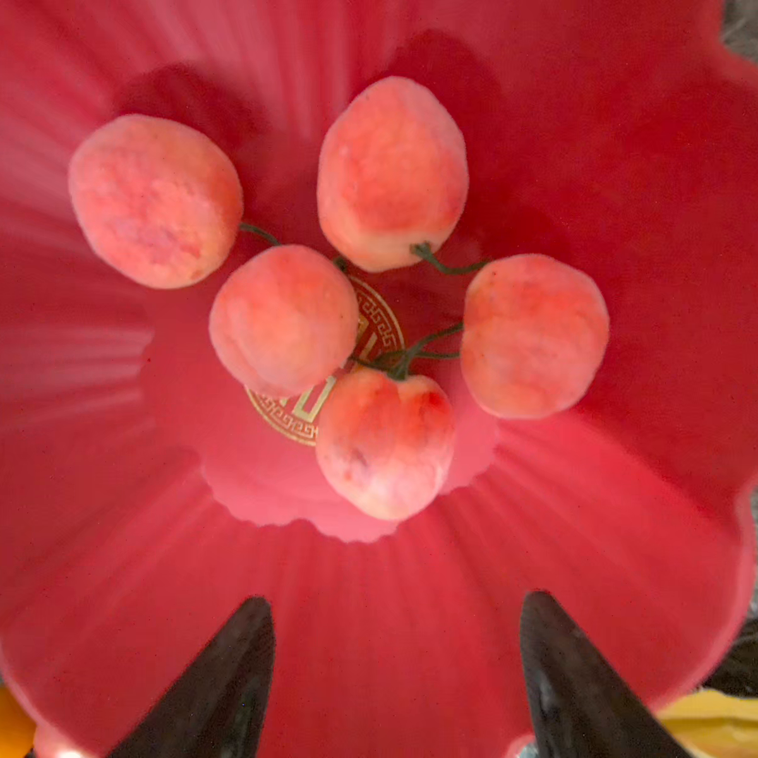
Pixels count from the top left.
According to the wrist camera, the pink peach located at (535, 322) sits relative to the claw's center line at 5 centimetres up.
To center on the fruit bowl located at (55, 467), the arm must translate left.
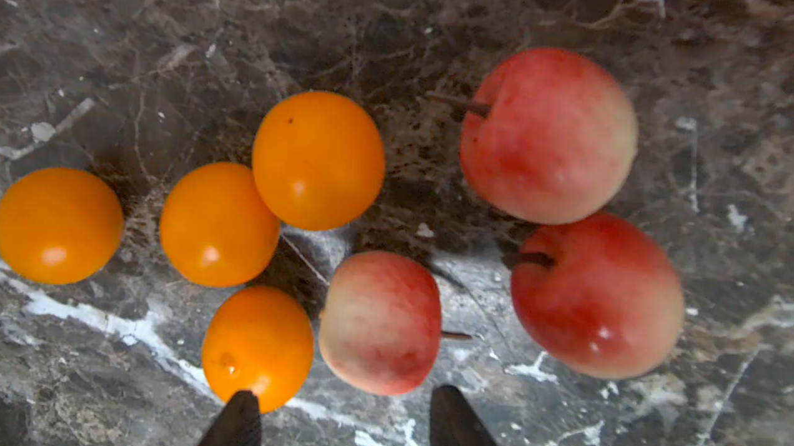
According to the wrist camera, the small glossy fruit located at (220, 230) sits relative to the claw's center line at 3 centimetres up.
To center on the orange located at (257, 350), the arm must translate left.
